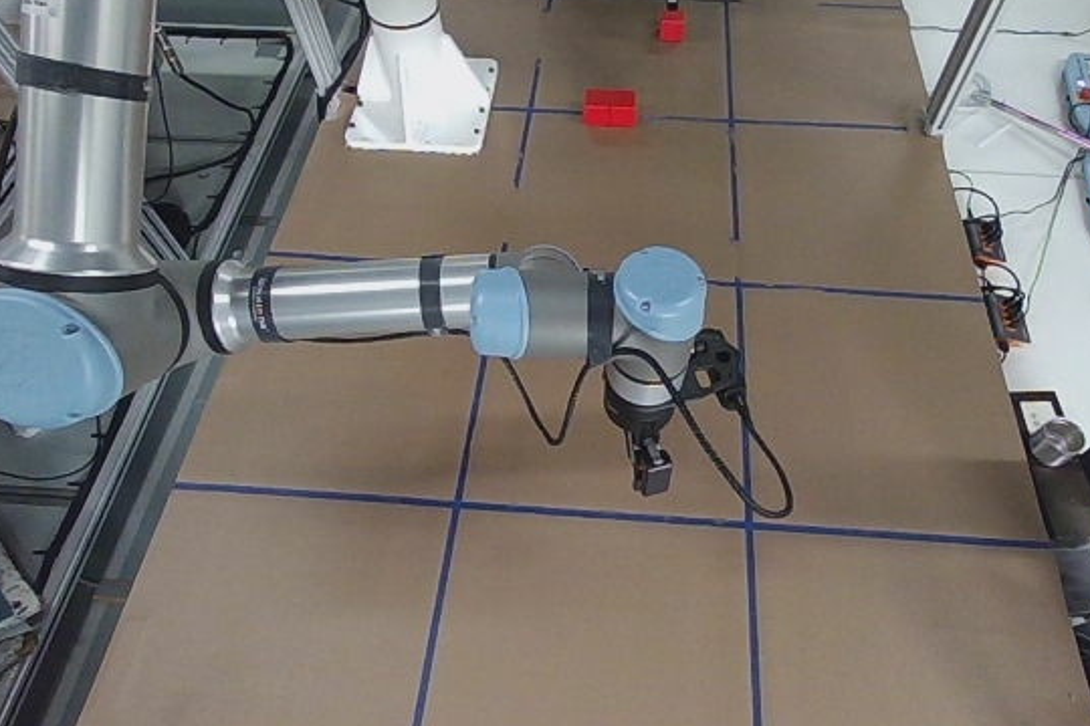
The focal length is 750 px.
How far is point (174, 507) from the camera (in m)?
1.02
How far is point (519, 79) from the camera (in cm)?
153.3
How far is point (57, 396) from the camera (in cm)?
57.1
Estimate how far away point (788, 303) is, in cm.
122.0
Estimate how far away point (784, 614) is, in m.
0.94
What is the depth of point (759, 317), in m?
1.20
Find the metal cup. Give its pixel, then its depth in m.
(1056, 440), 1.089 m
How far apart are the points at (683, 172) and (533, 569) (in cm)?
75.9
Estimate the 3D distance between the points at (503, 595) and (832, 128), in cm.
104.4
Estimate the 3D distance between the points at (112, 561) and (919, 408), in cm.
185.1
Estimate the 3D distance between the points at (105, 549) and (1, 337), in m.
1.57
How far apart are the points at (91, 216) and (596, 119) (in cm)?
99.6
